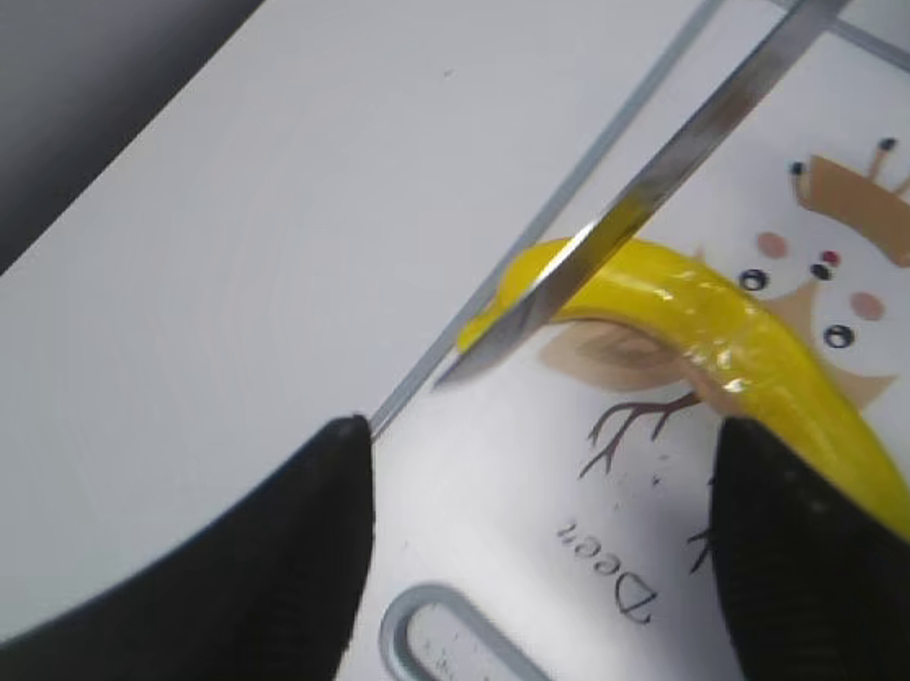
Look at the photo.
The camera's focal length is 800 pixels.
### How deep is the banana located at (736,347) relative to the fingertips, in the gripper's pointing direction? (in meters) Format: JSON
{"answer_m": 0.166}

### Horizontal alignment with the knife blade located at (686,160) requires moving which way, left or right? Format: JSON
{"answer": "right"}

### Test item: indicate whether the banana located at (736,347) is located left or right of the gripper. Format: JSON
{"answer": "right"}

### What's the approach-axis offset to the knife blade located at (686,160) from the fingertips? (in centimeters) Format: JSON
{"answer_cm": 23.7}

